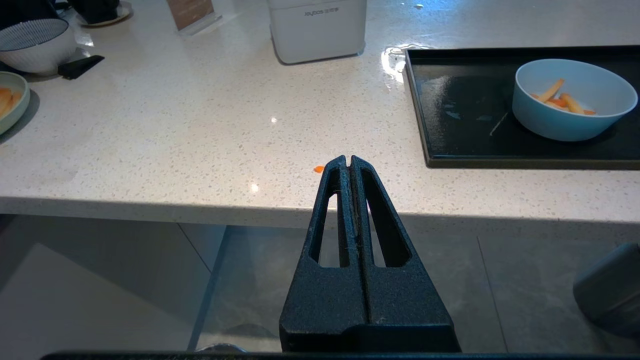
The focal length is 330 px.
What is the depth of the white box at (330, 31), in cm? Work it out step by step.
Real size ≈ 14.3 cm
Edges: (271, 31), (364, 31)
Apparent size = 364 − 271 = 93 px
Distance from the camera = focal length × real size / apparent size = 330 × 14.3 / 93 = 50.7 cm
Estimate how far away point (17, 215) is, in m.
0.43
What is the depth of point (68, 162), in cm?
39.7
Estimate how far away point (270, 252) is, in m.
1.21
